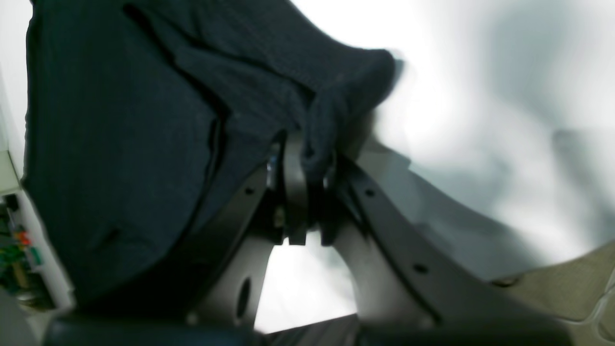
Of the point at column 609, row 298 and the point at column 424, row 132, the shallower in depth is the point at column 424, row 132.
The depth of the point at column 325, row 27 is 12.1 cm.
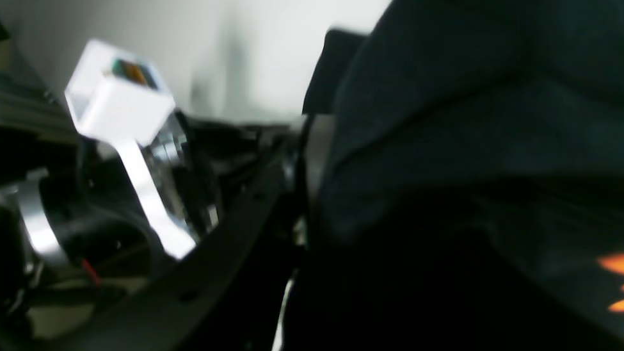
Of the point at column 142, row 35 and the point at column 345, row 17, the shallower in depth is the point at column 345, row 17.
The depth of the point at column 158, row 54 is 41.1 cm.
